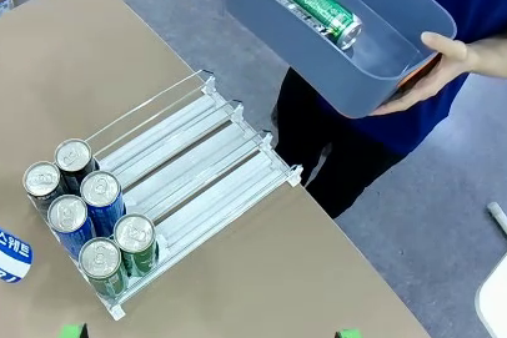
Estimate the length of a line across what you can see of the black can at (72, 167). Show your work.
Real size: about 5.0 cm
Edge pixels: (60, 173), (94, 159)
Apparent size = sqrt((94 - 60)^2 + (173 - 159)^2) = 37 px
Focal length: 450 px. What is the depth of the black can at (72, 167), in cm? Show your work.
Depth = focal length * real size / apparent size = 450 * 5.0 / 37 = 60.8 cm
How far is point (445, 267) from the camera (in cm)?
170.4
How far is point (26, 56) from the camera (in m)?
0.81
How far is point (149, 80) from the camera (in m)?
0.81
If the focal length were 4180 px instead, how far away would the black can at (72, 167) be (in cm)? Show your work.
Depth = focal length * real size / apparent size = 4180 * 5.0 / 37 = 564.9 cm
